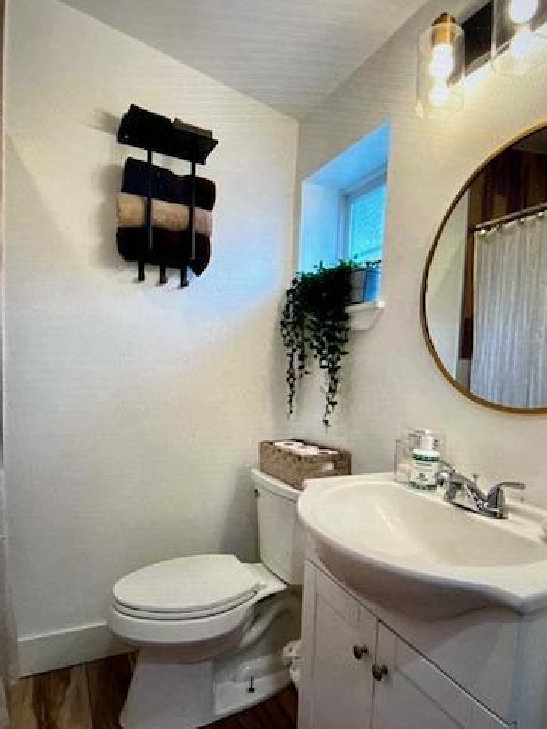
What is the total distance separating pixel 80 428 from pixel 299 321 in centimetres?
96

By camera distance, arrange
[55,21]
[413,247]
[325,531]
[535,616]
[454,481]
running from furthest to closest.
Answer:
[55,21] → [413,247] → [454,481] → [325,531] → [535,616]

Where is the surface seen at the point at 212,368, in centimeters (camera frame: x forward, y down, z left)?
(187, 2, 26)

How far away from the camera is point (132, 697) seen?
4.55 ft

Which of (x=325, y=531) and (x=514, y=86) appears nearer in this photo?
(x=325, y=531)

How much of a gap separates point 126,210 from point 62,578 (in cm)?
140

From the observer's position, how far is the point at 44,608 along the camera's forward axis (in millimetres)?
1655

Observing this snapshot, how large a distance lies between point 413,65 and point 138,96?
1.02m

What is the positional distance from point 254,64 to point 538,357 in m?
1.48

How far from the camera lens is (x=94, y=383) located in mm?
1692

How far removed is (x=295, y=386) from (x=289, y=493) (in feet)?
1.87

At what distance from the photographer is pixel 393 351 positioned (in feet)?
4.58

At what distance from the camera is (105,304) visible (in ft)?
5.57

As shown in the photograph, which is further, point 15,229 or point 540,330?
point 15,229

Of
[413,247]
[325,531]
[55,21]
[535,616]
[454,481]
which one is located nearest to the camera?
[535,616]

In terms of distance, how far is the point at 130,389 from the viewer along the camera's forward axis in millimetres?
1744

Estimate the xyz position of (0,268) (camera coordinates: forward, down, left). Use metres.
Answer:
(1.55, -0.32, 0.92)

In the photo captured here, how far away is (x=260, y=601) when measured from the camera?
4.94 ft

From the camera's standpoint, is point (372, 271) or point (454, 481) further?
point (372, 271)

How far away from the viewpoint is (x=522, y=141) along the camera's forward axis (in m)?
0.99

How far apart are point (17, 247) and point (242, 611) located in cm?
145

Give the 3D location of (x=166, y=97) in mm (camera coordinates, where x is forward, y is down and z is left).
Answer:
(1737, -1032, 405)

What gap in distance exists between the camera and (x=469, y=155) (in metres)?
1.15
